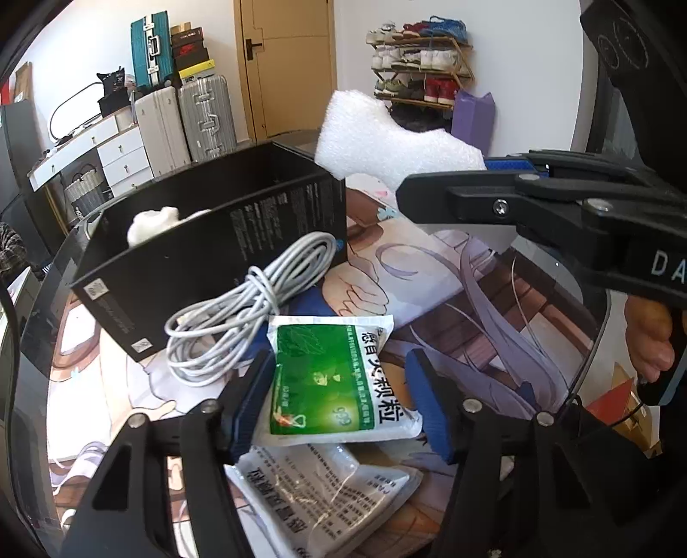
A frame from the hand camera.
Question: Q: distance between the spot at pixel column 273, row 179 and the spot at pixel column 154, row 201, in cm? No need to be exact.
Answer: The distance from the spot at pixel column 273, row 179 to the spot at pixel column 154, row 201 is 12 cm.

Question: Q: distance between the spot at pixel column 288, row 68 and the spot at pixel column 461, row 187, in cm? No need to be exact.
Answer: The distance from the spot at pixel column 288, row 68 to the spot at pixel column 461, row 187 is 261 cm.

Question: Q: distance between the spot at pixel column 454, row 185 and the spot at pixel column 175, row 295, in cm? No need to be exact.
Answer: The distance from the spot at pixel column 454, row 185 to the spot at pixel column 175, row 295 is 15 cm.

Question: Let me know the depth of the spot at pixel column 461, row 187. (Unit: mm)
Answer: The spot at pixel column 461, row 187 lies at roughly 79 mm from the camera.

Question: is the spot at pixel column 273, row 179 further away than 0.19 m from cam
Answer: yes

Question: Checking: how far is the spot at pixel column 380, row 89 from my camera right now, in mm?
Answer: In this image, the depth of the spot at pixel column 380, row 89 is roughly 1429 mm.

